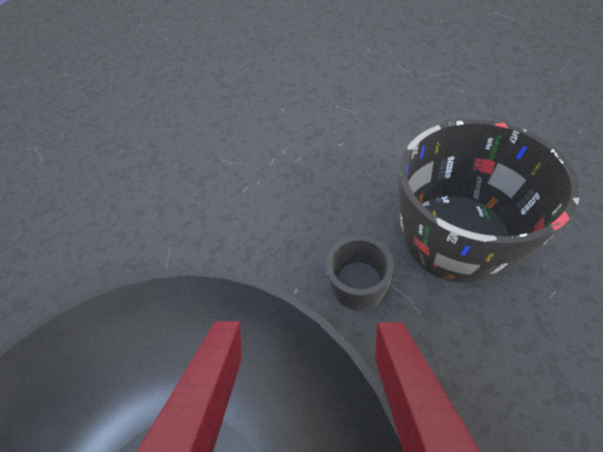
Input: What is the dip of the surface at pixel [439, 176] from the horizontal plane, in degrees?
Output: ~78°
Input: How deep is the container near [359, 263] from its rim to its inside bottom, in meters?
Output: ~0.021 metres
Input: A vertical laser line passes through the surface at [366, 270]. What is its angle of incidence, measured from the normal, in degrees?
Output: ~1°
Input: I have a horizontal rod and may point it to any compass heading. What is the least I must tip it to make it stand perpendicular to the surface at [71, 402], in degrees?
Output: ~53°
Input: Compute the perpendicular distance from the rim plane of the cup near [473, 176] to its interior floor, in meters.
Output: ~0.048 metres
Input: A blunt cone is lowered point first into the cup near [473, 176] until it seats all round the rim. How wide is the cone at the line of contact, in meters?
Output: ~0.066 metres
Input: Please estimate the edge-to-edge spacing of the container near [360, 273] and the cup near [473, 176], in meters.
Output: ~0.012 metres
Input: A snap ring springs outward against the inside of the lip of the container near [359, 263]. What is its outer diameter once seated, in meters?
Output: ~0.027 metres
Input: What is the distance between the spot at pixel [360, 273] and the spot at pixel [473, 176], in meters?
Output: ~0.084 metres
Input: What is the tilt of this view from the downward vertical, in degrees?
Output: ~35°
